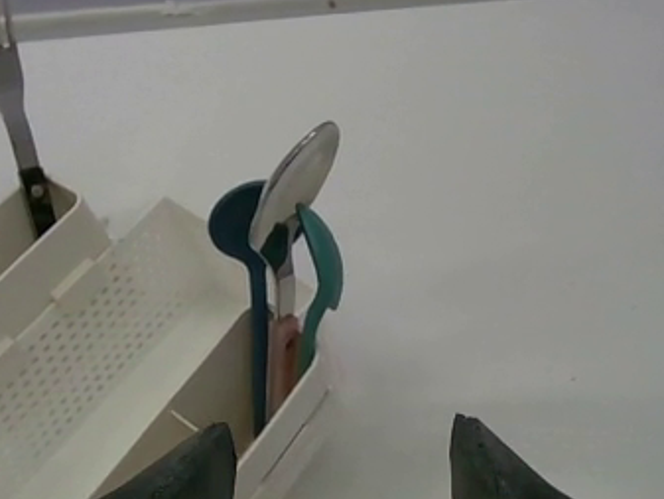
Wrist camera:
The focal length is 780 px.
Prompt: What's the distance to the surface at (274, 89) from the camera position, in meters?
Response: About 0.643 m

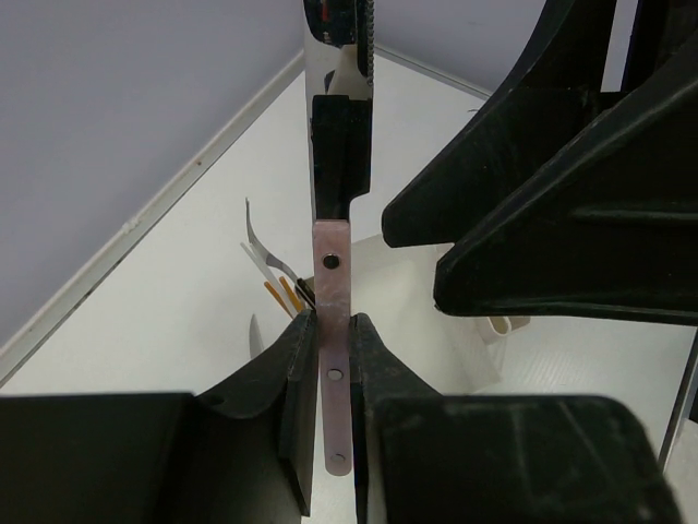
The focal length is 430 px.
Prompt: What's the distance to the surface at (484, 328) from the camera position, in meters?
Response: About 0.421 m

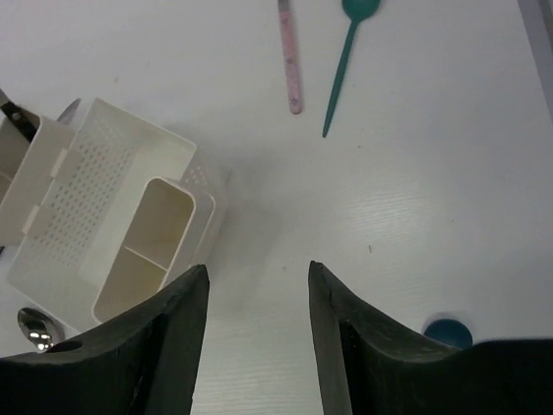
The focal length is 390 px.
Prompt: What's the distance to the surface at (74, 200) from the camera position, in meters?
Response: About 0.395 m

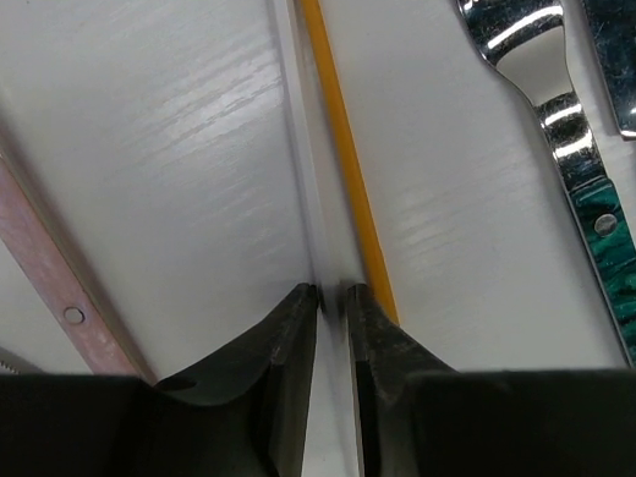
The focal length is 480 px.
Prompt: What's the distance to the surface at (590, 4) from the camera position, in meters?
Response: About 0.113 m

